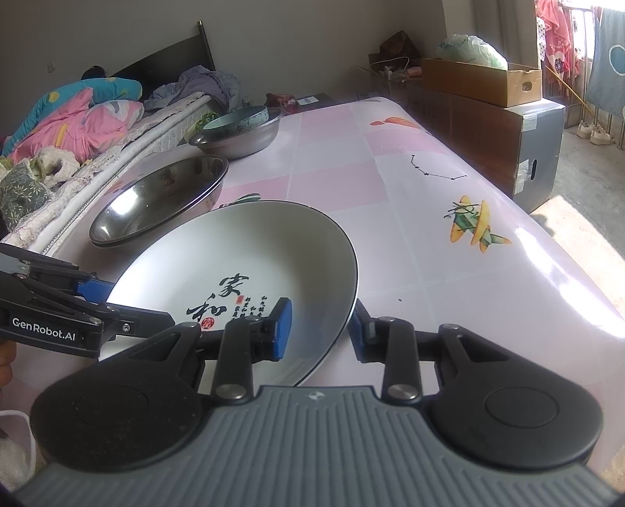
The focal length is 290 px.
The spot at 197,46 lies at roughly 154 centimetres from the camera.
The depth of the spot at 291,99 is 69 centimetres.
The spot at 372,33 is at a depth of 157 centimetres.
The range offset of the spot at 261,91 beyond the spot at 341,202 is 154 centimetres.
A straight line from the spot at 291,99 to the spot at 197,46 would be 147 centimetres long.
